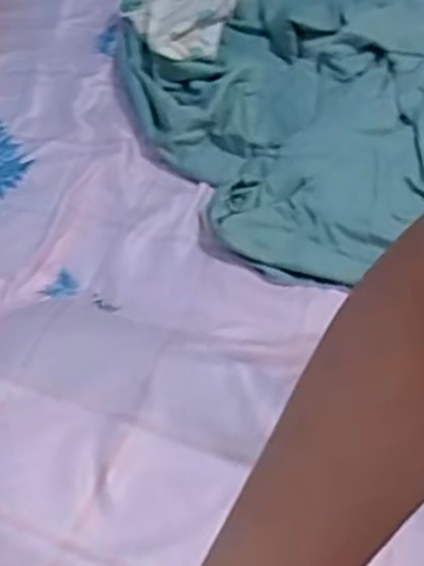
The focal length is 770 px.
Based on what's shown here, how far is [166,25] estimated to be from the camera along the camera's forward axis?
1.469 m

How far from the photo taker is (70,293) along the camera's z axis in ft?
3.768

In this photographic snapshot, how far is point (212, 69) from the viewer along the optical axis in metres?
1.417

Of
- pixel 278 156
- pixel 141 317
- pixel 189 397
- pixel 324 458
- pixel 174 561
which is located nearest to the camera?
pixel 324 458

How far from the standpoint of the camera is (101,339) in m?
1.058

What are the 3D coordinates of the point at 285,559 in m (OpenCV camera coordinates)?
(0.030, 0.111, 0.330)

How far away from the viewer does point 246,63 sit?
1.419 metres

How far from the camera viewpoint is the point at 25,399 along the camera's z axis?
3.158 ft

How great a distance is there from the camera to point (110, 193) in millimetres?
1271

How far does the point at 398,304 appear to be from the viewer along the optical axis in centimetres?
32.6

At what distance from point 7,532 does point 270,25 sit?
3.494 feet

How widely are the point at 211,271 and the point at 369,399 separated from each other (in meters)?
0.855

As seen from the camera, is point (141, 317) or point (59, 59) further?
point (59, 59)

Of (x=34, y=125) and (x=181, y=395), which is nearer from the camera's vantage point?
(x=181, y=395)

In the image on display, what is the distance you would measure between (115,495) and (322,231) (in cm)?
50.1

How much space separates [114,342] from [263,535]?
29.43 inches

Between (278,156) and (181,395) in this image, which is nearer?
(181,395)

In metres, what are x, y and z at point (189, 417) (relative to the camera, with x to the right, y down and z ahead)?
(-0.028, 0.160, 0.957)

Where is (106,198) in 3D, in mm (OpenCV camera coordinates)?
(-176, -141, 1263)

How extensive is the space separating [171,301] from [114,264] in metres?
0.120

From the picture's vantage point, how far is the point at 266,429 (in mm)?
935

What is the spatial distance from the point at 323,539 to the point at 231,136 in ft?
3.412

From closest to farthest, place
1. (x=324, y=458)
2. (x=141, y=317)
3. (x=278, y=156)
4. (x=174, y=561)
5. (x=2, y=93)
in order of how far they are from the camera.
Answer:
(x=324, y=458)
(x=174, y=561)
(x=141, y=317)
(x=278, y=156)
(x=2, y=93)
